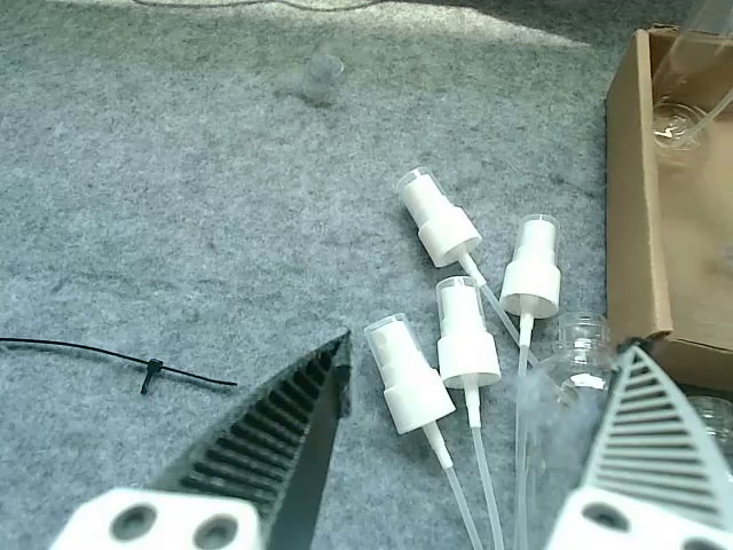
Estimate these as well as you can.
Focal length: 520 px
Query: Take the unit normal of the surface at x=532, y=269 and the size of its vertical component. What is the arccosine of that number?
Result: Approx. 20°
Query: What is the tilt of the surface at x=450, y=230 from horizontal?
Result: Approx. 17°
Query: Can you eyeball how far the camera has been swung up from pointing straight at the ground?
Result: Approx. 26°
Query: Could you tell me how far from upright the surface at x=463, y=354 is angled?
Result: Approx. 79°
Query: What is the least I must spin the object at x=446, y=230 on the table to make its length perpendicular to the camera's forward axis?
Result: Approx. 59°
